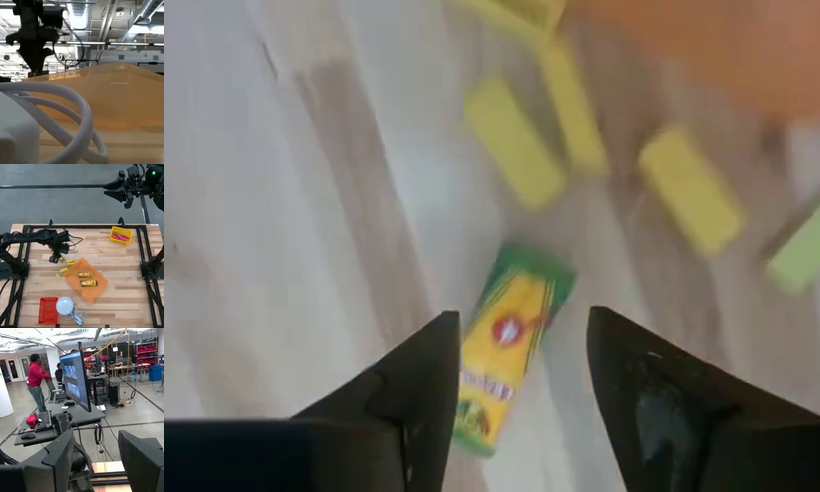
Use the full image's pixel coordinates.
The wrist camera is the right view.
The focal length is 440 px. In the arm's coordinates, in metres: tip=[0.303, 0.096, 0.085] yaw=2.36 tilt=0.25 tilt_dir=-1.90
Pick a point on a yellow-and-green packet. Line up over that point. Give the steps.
Yellow-and-green packet: pixel (505, 340)
Where the gripper would land: (533, 269)
Error right in the picture ≈ -0.012 m
Error up in the picture ≈ -0.030 m
Picture right, in the arm's axes = (cos(yaw), sin(yaw)) = (cos(2.36), sin(2.36)) = (-0.710, 0.704)
Picture up, in the arm's axes = (-sin(yaw), cos(yaw)) = (-0.704, -0.710)
Move = error right × picture right + error up × picture up = -0.012 × (-0.710, 0.704) + (-0.030) × (-0.704, -0.710) = (0.030, 0.013) m
New position = tip + move = (0.303, 0.096) + (0.030, 0.013) = (0.333, 0.109) m
Distance to move = √(0.030² + 0.013²) = 0.033 m
Lined up already (within 0.02 m)? 0.033 ≥ 0.02, so no
